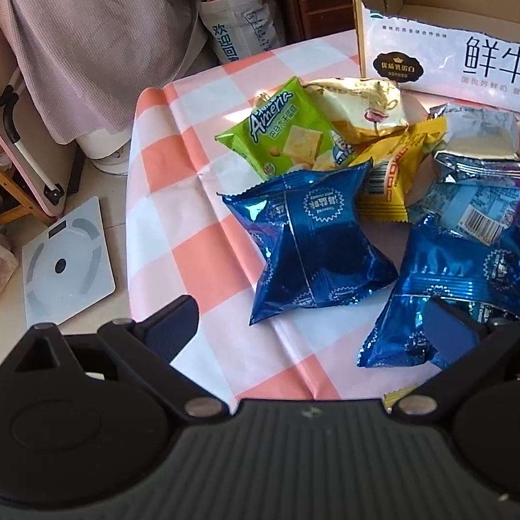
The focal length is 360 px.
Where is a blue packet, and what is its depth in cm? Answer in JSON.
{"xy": [320, 243], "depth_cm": 17.6}
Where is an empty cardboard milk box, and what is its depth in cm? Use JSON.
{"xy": [510, 67], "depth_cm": 23.5}
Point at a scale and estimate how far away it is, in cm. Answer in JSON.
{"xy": [66, 262], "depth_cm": 62.7}
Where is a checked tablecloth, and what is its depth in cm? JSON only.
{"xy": [169, 160], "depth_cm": 28.9}
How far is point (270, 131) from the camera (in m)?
0.23
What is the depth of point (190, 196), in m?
0.27
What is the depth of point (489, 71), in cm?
24.7
